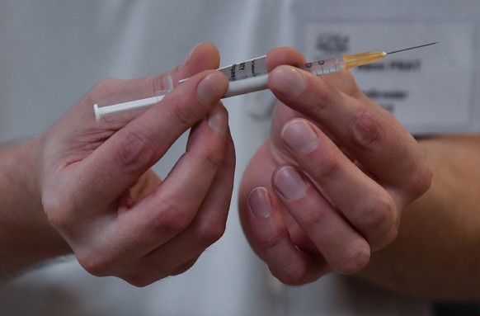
Pick the farther one: the syringe @ (256, 77) or the surface at (419, 209).
1: the syringe @ (256, 77)
2: the surface at (419, 209)
2
Find the depth of the needle tip @ (412, 48).
1: 685 mm
2: 398 mm
2
Can you tell me whether the surface at (156, 21) or the surface at (342, 129) is closer to the camera?
1: the surface at (342, 129)
2: the surface at (156, 21)
1
Looking at this photo, what's the depth of the surface at (30, 5)?
1: 496 mm
2: 1906 mm
3: 777 mm
4: 1217 mm
1
Report the point-to-point distance between the needle tip @ (412, 48) and the surface at (342, 129).
1: 169 mm
2: 50 mm
3: 92 mm
2
The surface at (30, 5) and the syringe @ (256, 77): distance?
1: 81 mm
2: 117 mm
3: 171 mm
3
